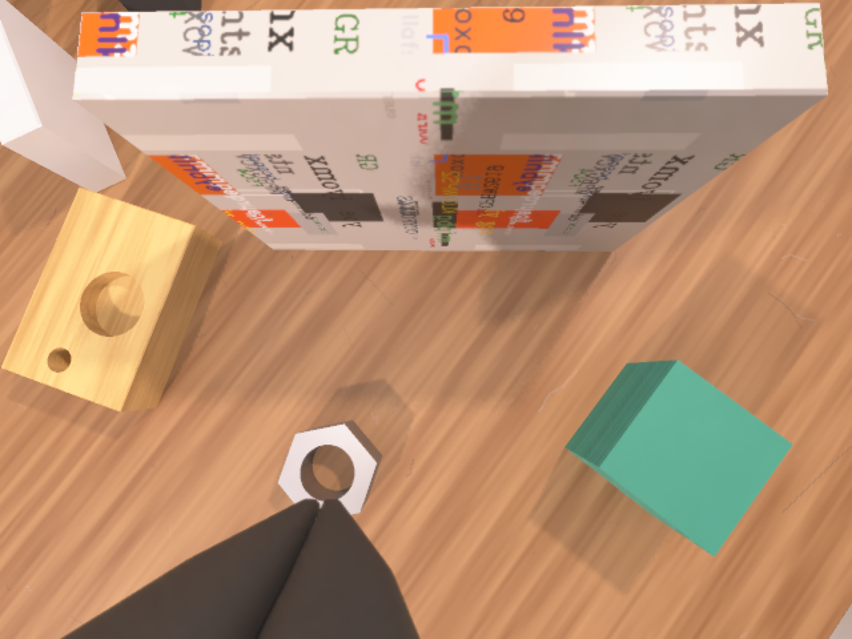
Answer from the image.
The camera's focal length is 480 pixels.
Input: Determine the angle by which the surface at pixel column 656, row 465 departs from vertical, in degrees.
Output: 90
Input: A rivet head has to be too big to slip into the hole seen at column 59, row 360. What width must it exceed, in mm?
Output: 9
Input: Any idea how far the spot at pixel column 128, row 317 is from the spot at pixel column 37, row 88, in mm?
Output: 87
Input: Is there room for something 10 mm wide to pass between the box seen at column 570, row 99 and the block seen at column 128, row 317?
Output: yes
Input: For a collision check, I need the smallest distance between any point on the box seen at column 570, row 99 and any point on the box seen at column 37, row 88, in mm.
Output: 68
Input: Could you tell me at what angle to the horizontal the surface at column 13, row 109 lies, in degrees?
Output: 0
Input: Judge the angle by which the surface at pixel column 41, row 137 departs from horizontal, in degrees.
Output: 90
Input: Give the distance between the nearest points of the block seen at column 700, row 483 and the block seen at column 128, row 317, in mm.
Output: 162
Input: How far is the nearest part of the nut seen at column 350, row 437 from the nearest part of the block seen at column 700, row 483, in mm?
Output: 72
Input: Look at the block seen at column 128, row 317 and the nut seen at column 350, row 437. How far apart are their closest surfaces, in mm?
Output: 63
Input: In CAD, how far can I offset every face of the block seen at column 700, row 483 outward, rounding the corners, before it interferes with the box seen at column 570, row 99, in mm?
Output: 46
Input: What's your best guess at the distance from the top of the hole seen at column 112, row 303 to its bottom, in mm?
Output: 8
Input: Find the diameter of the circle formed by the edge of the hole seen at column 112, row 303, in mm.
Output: 25
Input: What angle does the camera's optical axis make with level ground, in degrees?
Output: 83
